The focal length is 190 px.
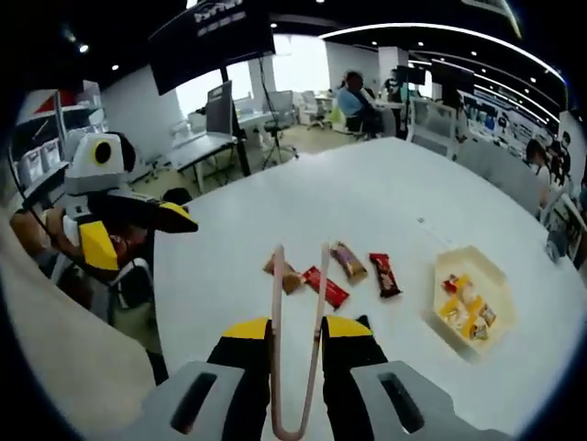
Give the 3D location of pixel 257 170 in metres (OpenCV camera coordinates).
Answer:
(-0.527, -0.760, 2.473)

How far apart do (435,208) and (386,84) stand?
14.131ft

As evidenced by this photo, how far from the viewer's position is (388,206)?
44.8 cm

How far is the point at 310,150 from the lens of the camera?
289.9 centimetres

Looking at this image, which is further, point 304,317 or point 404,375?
point 304,317

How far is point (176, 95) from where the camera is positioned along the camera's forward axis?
2784mm

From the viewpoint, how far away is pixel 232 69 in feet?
10.250

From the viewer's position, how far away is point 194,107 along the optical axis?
10.333 feet

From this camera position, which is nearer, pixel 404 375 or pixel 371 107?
pixel 404 375

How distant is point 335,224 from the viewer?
1.361 ft

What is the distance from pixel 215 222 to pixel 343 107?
7.585 feet

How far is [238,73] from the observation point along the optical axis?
3238 millimetres

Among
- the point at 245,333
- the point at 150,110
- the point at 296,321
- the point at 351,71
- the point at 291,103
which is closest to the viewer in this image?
the point at 245,333

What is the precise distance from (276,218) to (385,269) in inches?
10.47

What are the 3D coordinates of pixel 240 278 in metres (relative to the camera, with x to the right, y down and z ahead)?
(-0.101, 0.092, 0.331)

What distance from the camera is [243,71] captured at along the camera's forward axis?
326.3 centimetres

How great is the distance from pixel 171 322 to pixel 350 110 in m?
2.519
